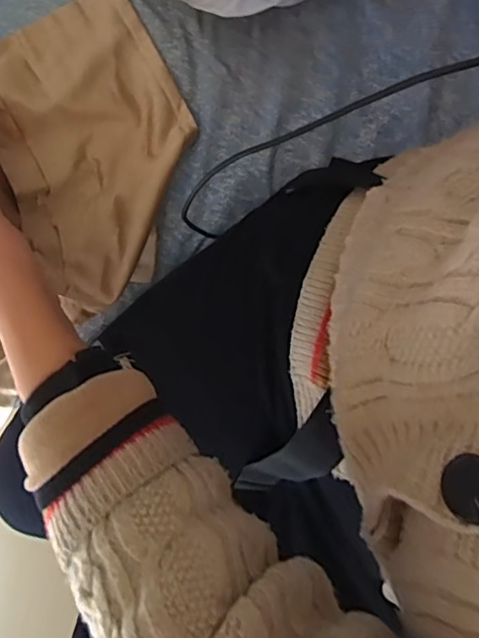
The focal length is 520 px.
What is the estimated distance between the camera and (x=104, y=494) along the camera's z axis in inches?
11.52

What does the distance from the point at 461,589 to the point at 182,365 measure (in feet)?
0.99

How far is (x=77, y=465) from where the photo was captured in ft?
0.98

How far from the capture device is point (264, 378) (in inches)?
19.56

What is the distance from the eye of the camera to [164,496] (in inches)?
11.76

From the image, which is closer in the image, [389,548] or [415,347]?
[415,347]

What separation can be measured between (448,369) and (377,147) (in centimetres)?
39.6

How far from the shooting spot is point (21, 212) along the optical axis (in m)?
0.53

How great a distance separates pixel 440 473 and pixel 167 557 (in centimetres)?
12.9

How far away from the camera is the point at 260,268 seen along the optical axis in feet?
1.65

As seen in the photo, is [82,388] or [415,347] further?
[82,388]

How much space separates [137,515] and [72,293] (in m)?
0.22

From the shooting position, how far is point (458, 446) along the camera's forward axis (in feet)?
0.88

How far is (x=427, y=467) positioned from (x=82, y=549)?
168mm

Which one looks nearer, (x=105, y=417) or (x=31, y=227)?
(x=105, y=417)

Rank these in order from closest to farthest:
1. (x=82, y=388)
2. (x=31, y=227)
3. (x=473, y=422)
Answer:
(x=473, y=422) < (x=82, y=388) < (x=31, y=227)

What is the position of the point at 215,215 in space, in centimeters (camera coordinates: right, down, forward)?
(-2.9, -11.8, 57.3)

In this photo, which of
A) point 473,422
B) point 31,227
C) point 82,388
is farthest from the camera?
point 31,227

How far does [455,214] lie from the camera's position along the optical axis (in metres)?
0.27

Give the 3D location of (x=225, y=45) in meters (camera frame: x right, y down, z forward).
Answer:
(-0.014, -0.320, 0.553)

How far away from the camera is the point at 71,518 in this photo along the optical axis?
0.29 m

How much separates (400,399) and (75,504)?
0.17 metres

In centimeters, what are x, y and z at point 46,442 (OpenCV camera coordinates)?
(-10.8, 6.3, 30.0)
